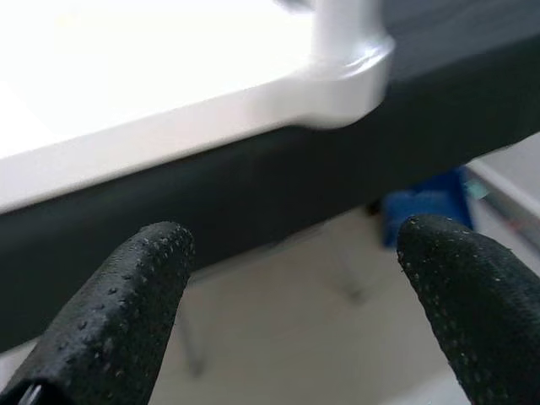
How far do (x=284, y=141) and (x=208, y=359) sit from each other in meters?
0.777

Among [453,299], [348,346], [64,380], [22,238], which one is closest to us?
[64,380]

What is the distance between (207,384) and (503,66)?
84.6 centimetres

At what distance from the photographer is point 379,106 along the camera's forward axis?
8.89 inches

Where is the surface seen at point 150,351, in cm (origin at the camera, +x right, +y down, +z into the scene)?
(-2.5, 3.0, 6.9)

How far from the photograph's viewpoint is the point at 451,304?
76 millimetres

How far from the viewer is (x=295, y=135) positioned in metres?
0.222

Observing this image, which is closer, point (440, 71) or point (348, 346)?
point (440, 71)

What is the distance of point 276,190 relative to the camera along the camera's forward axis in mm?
236

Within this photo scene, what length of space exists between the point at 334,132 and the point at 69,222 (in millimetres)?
181

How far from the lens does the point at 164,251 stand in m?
0.082

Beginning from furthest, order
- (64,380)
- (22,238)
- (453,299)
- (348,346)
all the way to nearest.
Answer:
1. (348,346)
2. (22,238)
3. (453,299)
4. (64,380)

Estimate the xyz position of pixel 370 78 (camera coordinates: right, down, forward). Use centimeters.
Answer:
(6.1, -7.6, 21.0)

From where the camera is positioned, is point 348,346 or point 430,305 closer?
point 430,305

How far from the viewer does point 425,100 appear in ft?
0.766

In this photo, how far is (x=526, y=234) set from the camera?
84.9 centimetres

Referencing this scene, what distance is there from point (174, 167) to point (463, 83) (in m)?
0.205

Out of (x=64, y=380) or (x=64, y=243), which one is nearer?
(x=64, y=380)

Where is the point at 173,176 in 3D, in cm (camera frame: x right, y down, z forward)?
(-6.4, -1.6, 22.2)

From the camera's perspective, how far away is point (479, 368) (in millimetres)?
67

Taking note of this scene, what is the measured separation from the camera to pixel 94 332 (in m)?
0.057

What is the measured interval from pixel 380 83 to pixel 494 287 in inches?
7.18

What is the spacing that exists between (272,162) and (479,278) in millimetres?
166
